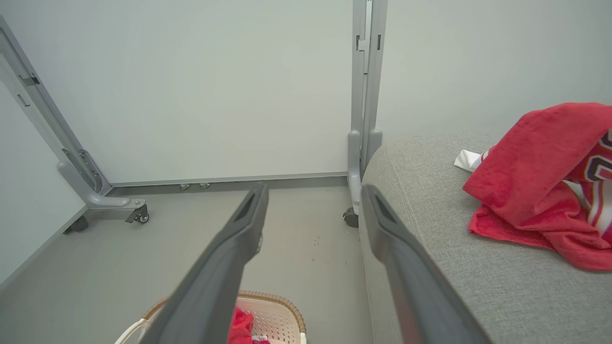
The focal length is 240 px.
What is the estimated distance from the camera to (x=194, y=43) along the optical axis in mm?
621

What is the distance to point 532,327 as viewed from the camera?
0.582 ft

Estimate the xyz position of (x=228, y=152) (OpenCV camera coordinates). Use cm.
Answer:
(-26.4, -6.5, 80.8)

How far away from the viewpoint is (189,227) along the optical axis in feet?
2.585

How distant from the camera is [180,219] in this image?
82.4 centimetres

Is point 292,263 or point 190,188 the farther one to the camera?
point 190,188

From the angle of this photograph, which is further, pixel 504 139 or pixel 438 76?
pixel 438 76

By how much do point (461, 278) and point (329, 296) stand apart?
1.289ft

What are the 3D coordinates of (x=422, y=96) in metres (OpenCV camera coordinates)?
(0.342, -0.217, 0.680)

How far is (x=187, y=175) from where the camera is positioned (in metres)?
0.870

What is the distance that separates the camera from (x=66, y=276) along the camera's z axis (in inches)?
26.21

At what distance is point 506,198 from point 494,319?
0.378 ft

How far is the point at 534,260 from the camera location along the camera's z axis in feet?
0.708

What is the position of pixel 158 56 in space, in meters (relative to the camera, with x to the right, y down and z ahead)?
(-0.409, -0.320, 0.640)

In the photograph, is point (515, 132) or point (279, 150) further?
point (279, 150)

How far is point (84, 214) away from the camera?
86.9 cm

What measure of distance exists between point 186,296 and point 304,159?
76.0 centimetres

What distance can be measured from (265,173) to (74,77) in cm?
64.7

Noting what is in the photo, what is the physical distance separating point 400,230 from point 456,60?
0.730m

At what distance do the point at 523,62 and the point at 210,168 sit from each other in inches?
39.89

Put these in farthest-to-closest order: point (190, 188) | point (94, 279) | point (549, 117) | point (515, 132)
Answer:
point (190, 188) > point (94, 279) > point (515, 132) > point (549, 117)

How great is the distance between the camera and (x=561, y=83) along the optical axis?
638mm

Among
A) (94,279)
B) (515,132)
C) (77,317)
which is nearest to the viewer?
(515,132)
